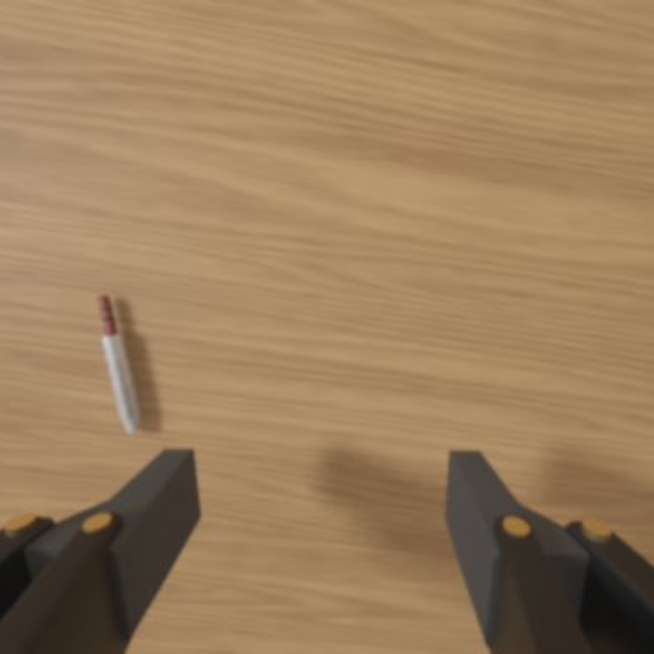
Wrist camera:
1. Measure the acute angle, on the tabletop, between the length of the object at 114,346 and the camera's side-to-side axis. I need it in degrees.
80
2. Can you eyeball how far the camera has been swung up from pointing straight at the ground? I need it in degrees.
6
